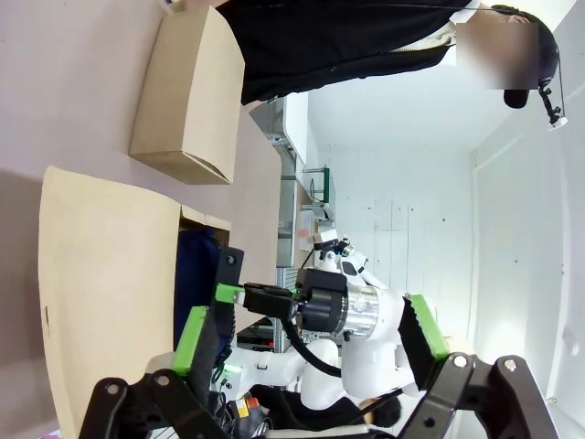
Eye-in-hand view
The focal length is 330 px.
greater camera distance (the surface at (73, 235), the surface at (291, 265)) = the surface at (291, 265)
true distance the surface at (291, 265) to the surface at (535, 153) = 2253mm
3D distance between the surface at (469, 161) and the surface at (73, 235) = 3864mm
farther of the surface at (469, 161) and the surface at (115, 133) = the surface at (469, 161)
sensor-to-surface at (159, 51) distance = 415mm
